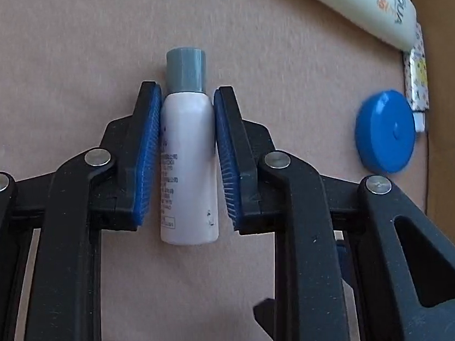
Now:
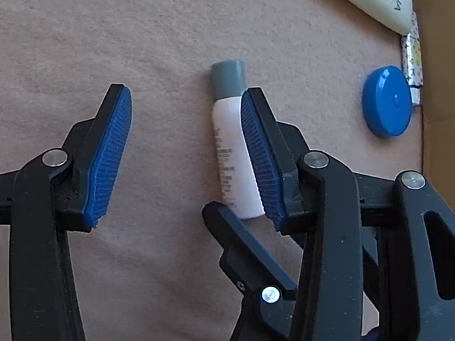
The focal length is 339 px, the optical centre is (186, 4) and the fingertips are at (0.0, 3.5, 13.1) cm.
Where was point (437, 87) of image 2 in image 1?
[444, 110]
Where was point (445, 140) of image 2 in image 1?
[454, 172]
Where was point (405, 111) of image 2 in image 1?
[407, 143]
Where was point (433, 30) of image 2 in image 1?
[440, 44]
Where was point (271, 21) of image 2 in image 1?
[239, 42]
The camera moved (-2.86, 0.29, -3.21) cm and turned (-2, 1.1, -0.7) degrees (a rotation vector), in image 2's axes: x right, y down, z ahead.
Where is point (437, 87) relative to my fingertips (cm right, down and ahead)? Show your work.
Match in image 1: (444, 110)
Lens distortion: too large to triangulate
Depth by eye ≈ 22.4 cm
Right of the camera ≈ 21.4 cm
Down from the camera ≈ 7.1 cm
Offset = (right, down, depth) - fingertips = (21.4, 7.1, 22.4) - (0.0, 3.5, 13.1) = (21.4, 3.6, 9.3) cm
Between the fingers? no
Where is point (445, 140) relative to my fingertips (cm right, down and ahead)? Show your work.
Match in image 1: (454, 172)
Lens distortion: too large to triangulate
Depth by eye ≈ 20.0 cm
Right of the camera ≈ 21.3 cm
Down from the camera ≈ 11.2 cm
Offset = (right, down, depth) - fingertips = (21.3, 11.2, 20.0) - (0.0, 3.5, 13.1) = (21.3, 7.7, 6.9) cm
Between the fingers? no
